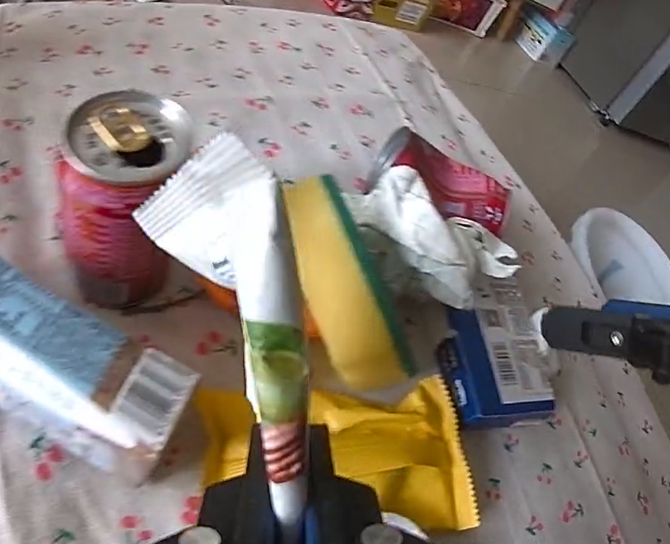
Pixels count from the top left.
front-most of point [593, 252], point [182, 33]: Point [182, 33].
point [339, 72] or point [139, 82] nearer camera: Point [139, 82].
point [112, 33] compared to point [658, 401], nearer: Point [112, 33].
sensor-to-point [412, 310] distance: 27.7 cm.
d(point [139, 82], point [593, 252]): 48.5 cm.
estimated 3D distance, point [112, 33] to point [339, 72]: 17.7 cm.
